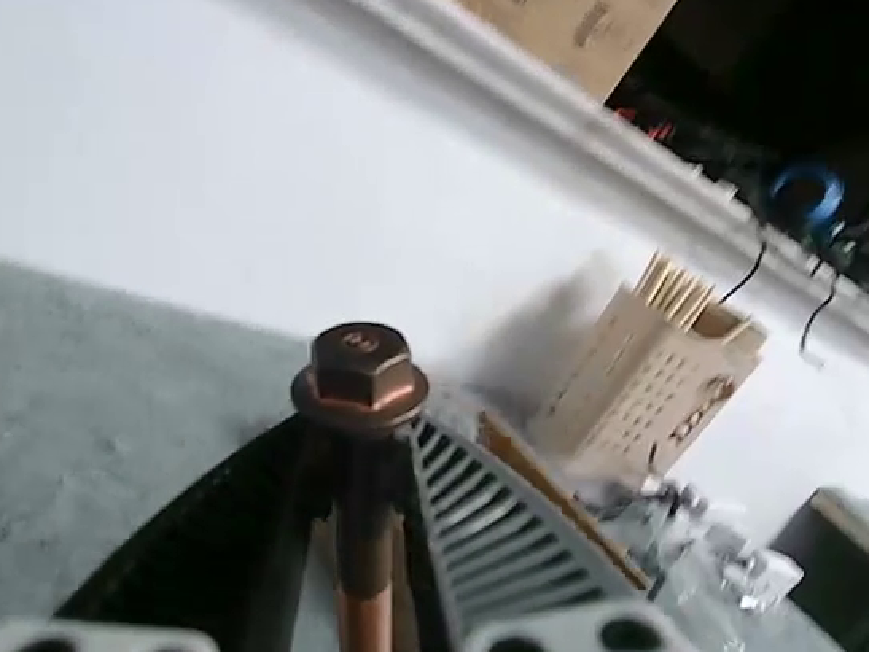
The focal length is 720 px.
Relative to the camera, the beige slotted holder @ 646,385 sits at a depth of 24.5 in.
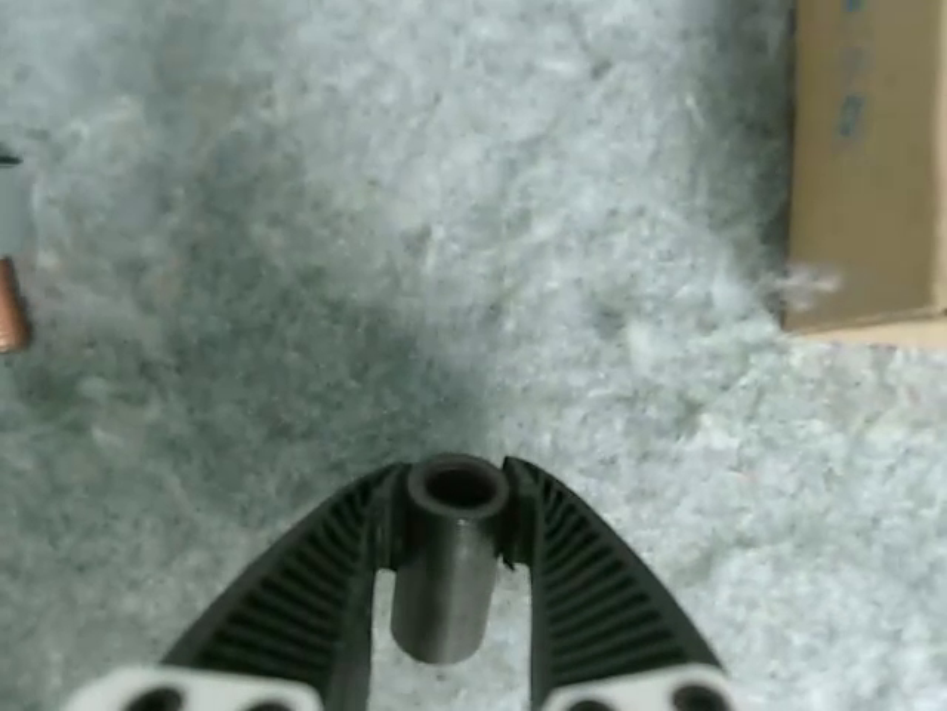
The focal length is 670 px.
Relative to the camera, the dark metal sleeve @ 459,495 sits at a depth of 4.8 in.
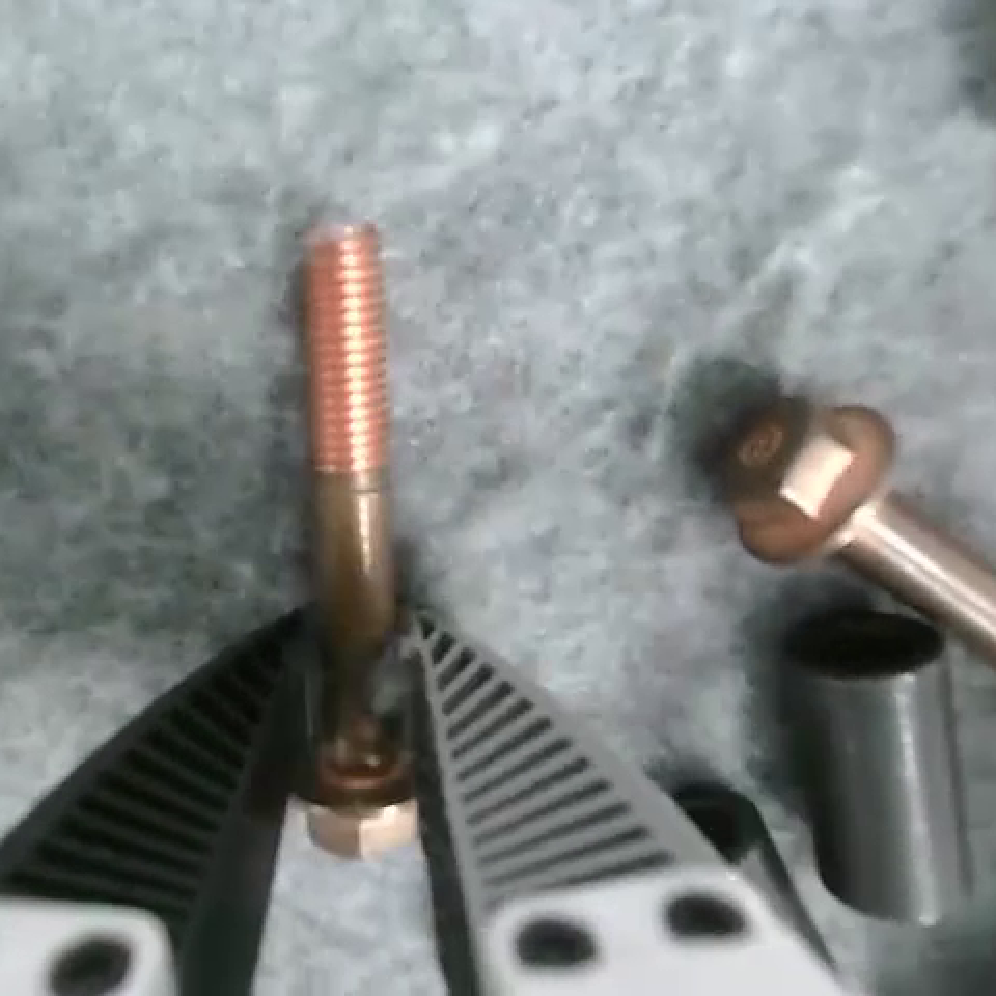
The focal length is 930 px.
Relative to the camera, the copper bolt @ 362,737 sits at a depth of 4.6 in.
